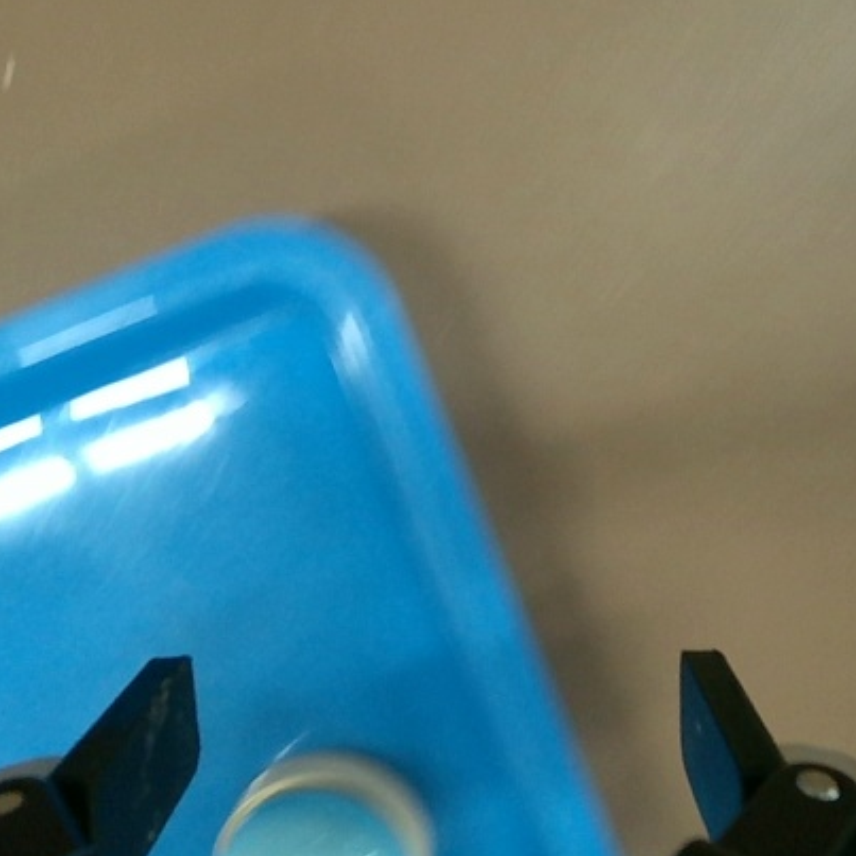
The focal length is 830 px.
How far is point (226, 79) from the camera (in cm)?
23.9
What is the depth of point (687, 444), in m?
0.241
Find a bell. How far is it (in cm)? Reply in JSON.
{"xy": [321, 823], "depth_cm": 23.5}
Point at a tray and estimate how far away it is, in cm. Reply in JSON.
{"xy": [64, 578], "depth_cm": 25.2}
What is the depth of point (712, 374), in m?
0.239
